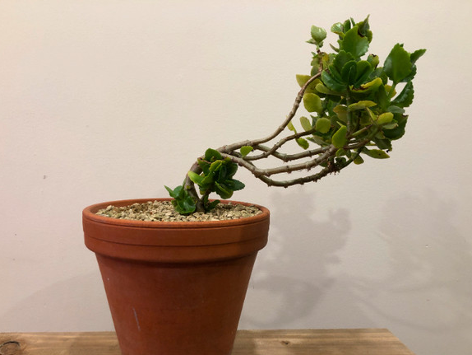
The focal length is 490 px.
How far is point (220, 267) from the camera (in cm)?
43.1
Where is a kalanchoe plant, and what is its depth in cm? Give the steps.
Location: (328, 128)
Opposite edges: (180, 212), (424, 51)
Span in pixels = √((424 − 180)² + (212 − 51)²) = 292 px
Actual span ≈ 25.2 cm
Depth = focal length × actual span ÷ span in pixels = 490 × 25.2 ÷ 292 = 42.3 cm
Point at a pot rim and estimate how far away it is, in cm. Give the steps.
Location: (169, 224)
Opposite edges: (82, 214), (266, 217)
Span in pixels = √((266 − 82)² + (217 − 214)²) = 184 px
Actual span ≈ 15.8 cm
Depth = focal length × actual span ÷ span in pixels = 490 × 15.8 ÷ 184 = 42.1 cm
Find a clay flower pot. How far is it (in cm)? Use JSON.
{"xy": [175, 288], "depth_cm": 42.3}
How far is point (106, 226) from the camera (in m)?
0.418
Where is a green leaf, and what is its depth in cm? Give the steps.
Location: (398, 64)
Opposite edges: (395, 83), (400, 44)
Span in pixels = √((400 − 395)² + (83 − 44)²) = 39 px
Actual span ≈ 3.2 cm
Depth = focal length × actual span ÷ span in pixels = 490 × 3.2 ÷ 39 = 40.2 cm
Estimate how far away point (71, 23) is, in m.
0.630
